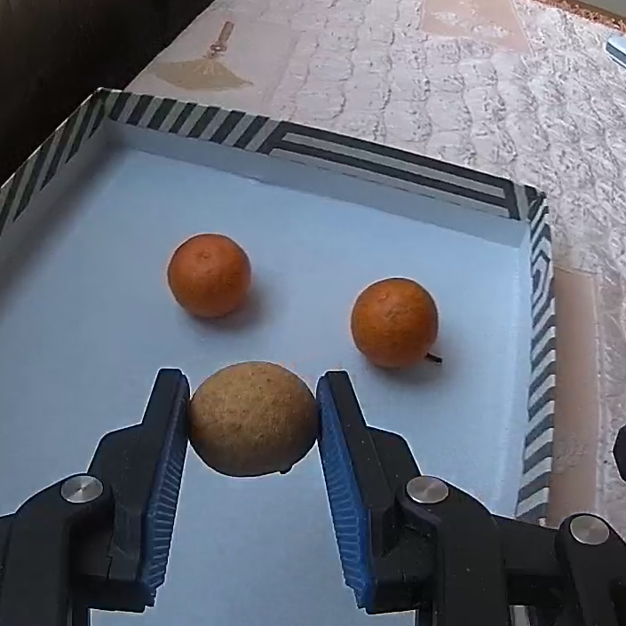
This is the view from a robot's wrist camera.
Using a heat-style depth colormap where near is light and far is dark, would the round tan rough-skinned fruit at (253, 418) or the oranges be the lighter patch? Answer the oranges or the round tan rough-skinned fruit at (253, 418). the round tan rough-skinned fruit
Treating the image as a 2D array with row 0 at the bottom, is the oranges in a lower-numbered row than the round tan rough-skinned fruit at (253, 418)? no
If this were one lens of a stereo pair, which would show the smaller disparity between left and right images: the oranges or the round tan rough-skinned fruit at (253, 418)? the oranges
Relative to the oranges, is steering to the left a move toward or away from it? toward
